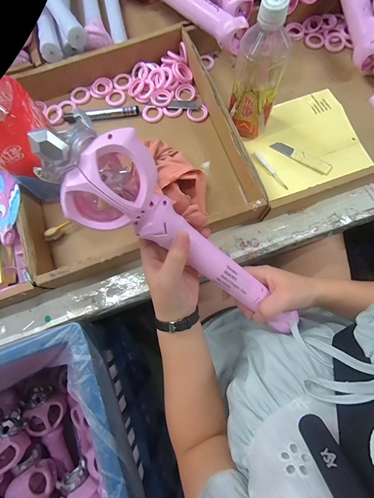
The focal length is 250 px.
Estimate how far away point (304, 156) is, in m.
0.415
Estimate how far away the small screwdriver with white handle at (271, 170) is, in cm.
41.8
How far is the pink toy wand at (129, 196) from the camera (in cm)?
28.2
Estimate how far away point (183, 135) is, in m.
0.376
